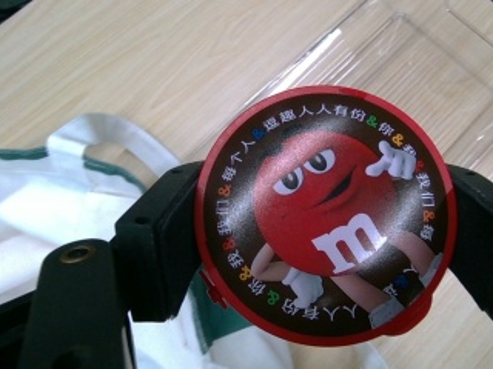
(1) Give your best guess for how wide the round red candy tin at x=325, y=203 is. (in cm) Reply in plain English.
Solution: The round red candy tin at x=325, y=203 is approximately 6.3 cm in width.
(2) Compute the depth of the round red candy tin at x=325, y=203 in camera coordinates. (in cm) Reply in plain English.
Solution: In this image, the depth of the round red candy tin at x=325, y=203 is roughly 8.0 cm.
